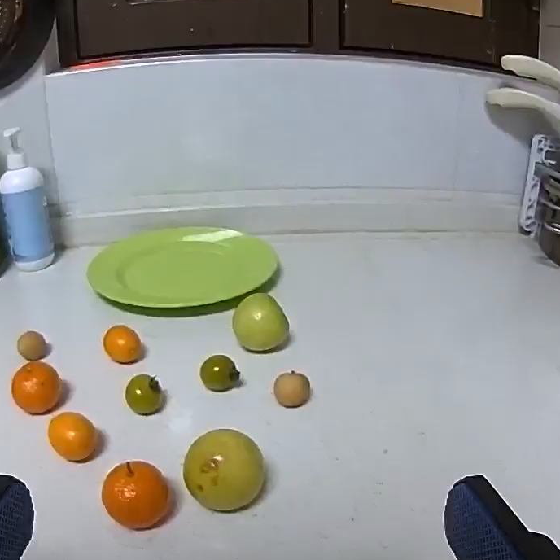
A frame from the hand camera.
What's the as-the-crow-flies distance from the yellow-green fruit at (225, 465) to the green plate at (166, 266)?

36.7 cm

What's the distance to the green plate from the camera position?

60.1 cm

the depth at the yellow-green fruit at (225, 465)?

27.6 cm

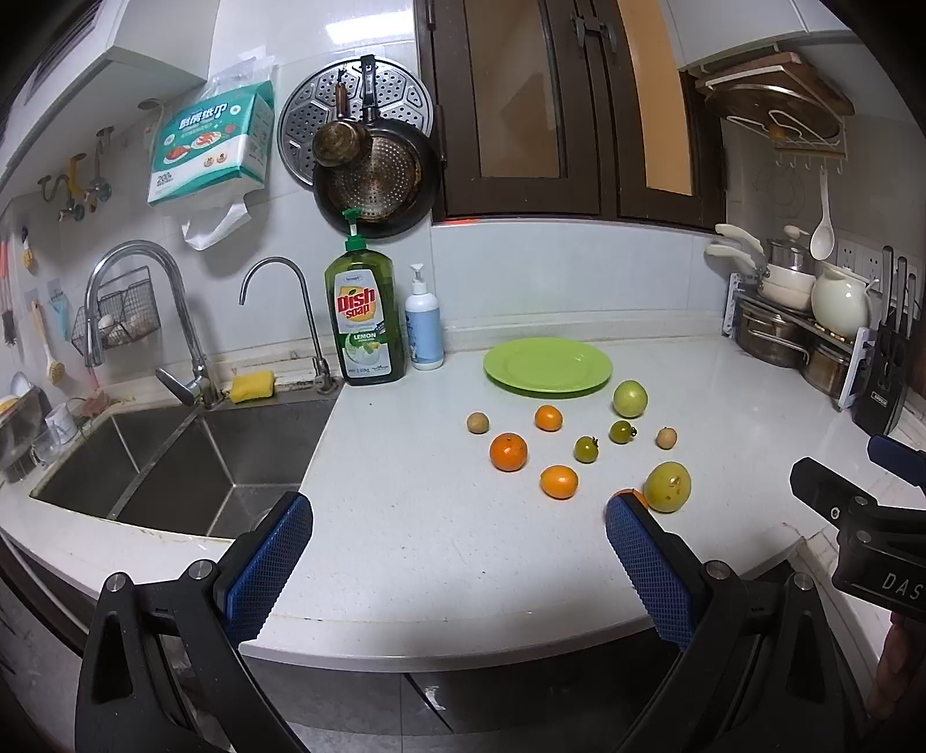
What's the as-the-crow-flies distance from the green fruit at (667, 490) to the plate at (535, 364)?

36.5 cm

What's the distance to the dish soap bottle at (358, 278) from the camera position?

51.0 cm

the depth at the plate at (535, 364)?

61.3 cm

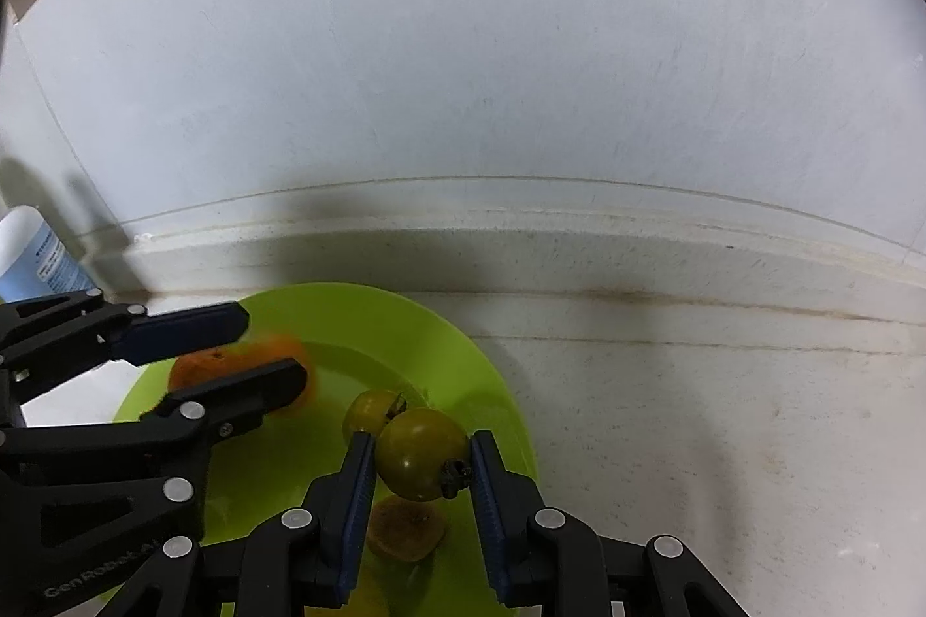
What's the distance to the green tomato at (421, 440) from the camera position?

10.8 cm

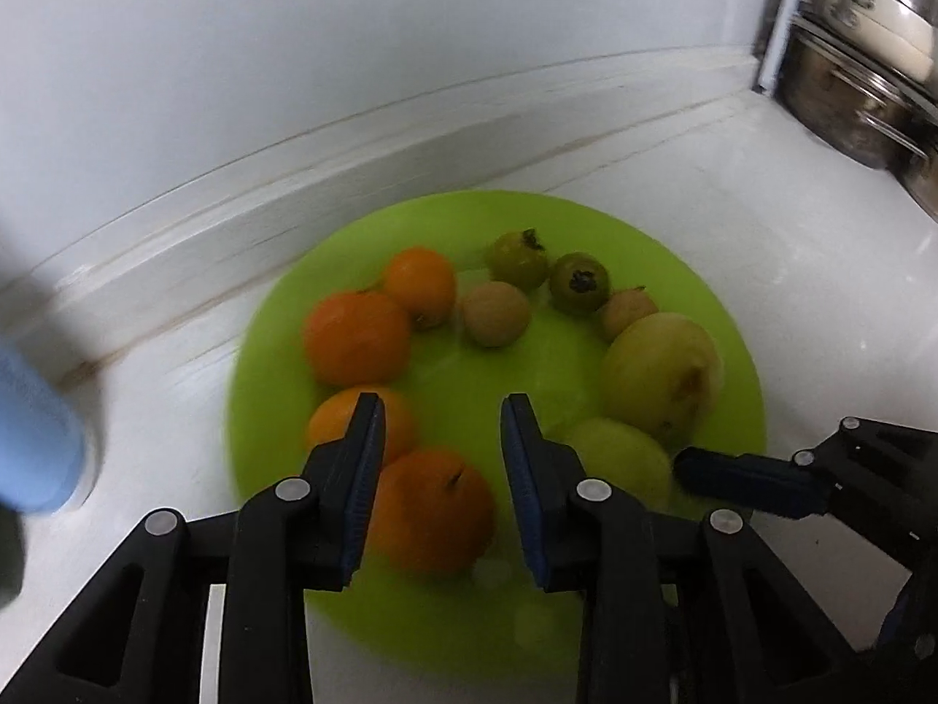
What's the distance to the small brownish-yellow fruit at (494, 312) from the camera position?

17.8 cm

